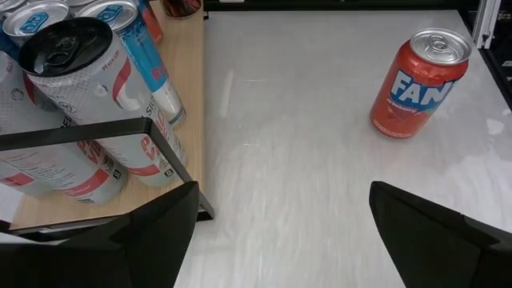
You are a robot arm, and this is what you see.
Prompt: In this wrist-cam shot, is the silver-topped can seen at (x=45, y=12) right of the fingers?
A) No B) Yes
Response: A

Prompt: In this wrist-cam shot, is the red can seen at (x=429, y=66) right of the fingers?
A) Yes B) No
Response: A

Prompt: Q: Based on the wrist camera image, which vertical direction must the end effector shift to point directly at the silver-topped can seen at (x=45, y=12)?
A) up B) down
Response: A

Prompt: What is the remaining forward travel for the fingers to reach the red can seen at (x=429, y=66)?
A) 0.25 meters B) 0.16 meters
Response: B

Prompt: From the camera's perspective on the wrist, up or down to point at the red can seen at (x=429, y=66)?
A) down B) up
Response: B

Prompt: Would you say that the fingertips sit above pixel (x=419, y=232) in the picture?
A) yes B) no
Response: A

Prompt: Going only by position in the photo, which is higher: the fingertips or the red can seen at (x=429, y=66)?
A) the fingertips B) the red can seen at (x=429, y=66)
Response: B

